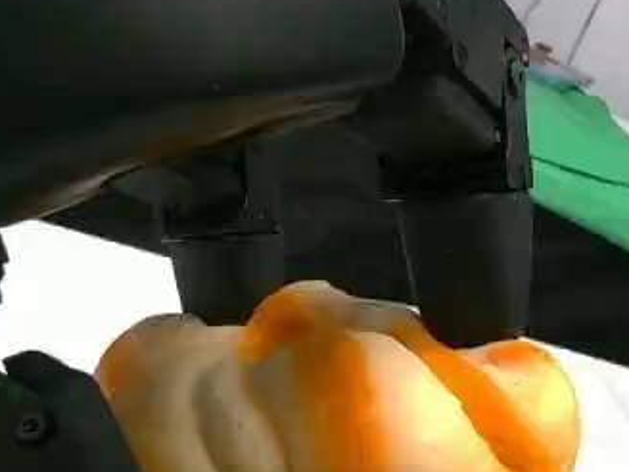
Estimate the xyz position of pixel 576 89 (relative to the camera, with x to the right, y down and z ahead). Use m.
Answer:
(0.510, -0.289, 1.443)

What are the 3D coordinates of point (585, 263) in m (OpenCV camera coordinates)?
(0.269, 0.027, 0.726)

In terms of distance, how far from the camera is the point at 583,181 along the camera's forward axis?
723mm

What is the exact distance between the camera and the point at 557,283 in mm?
735

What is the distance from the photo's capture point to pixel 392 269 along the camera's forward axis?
2.340 ft

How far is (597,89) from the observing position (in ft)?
6.53

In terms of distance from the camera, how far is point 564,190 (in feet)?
2.32

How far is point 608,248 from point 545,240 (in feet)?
0.22

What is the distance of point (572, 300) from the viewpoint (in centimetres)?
74.0

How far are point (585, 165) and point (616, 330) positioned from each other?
0.18 m

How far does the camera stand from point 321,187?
0.68m

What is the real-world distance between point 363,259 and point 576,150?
0.29m

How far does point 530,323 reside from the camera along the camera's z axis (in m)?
0.75
